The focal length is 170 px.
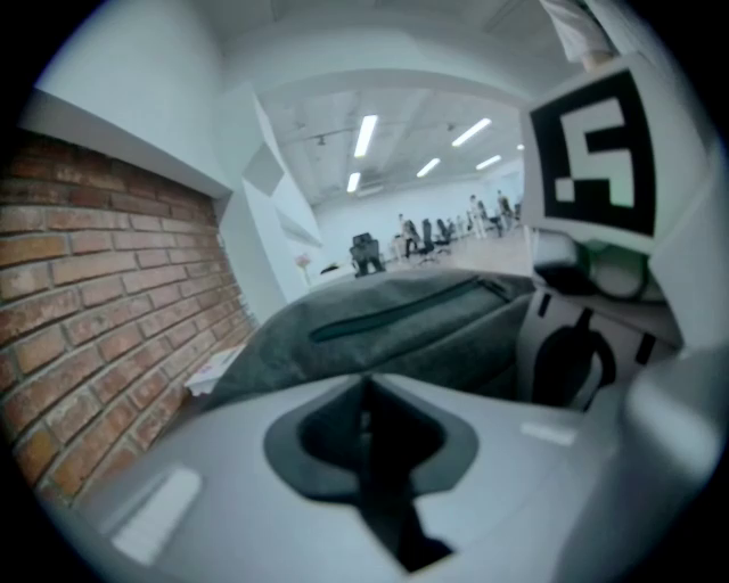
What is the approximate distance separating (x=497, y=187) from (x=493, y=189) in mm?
138

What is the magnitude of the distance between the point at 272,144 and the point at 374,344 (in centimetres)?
122.2

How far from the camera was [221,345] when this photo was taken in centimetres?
47.9

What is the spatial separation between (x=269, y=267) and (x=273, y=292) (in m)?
0.120

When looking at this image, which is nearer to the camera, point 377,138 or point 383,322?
point 383,322

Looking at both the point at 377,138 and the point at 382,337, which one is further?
the point at 377,138

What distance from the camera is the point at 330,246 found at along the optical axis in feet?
15.802

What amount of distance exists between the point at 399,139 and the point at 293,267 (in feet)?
13.082

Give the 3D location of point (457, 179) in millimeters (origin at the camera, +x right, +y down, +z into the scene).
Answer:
(2940, -3689, 4540)

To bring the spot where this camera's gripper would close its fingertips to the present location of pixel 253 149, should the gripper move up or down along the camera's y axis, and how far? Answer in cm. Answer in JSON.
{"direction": "up", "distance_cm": 73.9}

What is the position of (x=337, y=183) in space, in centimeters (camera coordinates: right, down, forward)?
(-82.7, -319.8, 445.7)

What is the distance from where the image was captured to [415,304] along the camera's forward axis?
0.470 ft

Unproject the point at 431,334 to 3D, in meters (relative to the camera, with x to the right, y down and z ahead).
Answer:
(0.051, 0.032, 0.128)

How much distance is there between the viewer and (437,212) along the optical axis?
4776mm

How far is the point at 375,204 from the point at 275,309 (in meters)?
4.753

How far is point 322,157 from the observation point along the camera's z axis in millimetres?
3028

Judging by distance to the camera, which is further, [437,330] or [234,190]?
[234,190]

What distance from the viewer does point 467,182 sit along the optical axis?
14.993 feet

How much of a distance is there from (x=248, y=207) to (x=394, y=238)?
4511 mm

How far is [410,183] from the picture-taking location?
457.2 cm

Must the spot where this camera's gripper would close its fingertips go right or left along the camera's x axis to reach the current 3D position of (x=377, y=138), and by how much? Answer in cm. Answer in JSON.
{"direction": "right", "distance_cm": 23.1}

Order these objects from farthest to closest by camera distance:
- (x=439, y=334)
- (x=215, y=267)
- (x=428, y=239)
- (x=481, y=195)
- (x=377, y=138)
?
(x=481, y=195) > (x=428, y=239) > (x=377, y=138) > (x=215, y=267) > (x=439, y=334)

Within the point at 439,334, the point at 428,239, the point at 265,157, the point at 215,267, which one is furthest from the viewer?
the point at 428,239

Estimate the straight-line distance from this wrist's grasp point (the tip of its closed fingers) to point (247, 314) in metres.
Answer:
0.823

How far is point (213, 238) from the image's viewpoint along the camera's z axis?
0.589 m

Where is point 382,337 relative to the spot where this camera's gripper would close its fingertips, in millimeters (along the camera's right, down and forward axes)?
(4, -19, 18)

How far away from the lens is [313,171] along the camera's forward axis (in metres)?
3.439
